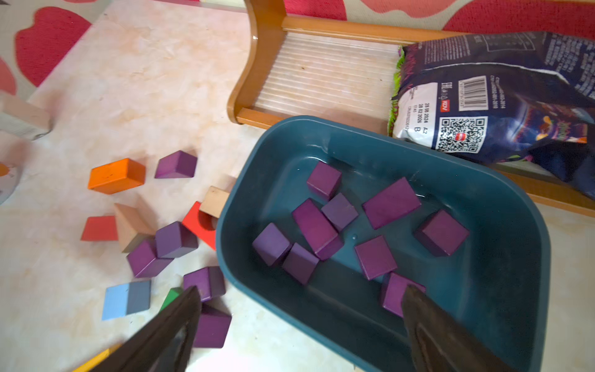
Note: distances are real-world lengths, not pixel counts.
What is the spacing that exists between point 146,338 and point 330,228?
0.170 m

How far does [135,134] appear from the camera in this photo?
340 millimetres

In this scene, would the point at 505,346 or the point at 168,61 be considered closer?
the point at 505,346

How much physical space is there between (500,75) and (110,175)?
0.450 metres

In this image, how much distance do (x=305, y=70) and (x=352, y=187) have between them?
18.9cm

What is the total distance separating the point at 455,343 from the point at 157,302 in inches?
11.61

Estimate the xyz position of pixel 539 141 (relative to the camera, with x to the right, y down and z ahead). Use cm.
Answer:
(17.8, -2.6, 15.4)

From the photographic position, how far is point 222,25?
396 mm

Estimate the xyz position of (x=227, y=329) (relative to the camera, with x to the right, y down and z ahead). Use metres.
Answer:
(-0.076, 0.151, 0.223)

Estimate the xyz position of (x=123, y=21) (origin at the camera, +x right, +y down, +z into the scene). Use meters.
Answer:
(-0.385, -0.321, 0.456)

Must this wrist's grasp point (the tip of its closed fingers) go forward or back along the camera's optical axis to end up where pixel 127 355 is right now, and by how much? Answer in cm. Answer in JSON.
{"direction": "back", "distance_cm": 3.3}

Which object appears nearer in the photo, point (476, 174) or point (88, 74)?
point (476, 174)

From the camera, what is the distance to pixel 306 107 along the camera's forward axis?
300mm

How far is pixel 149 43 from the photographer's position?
0.414 meters

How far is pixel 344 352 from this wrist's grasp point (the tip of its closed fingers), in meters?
0.086

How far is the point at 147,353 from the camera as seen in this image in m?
0.067

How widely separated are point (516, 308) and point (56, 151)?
2.043ft

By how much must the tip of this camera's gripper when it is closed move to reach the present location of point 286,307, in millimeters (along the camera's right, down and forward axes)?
(-11, 46, 74)

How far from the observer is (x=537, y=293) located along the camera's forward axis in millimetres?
140

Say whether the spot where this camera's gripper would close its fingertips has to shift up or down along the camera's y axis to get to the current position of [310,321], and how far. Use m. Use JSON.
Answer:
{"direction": "down", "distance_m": 0.054}

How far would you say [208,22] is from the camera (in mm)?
405

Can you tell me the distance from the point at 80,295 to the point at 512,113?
491 mm

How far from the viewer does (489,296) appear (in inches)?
7.00

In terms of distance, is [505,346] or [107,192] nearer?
[505,346]

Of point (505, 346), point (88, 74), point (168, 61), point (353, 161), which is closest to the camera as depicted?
point (505, 346)

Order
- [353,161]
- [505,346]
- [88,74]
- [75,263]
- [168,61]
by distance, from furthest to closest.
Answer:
[88,74] → [168,61] → [75,263] → [353,161] → [505,346]

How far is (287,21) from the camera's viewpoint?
32.7cm
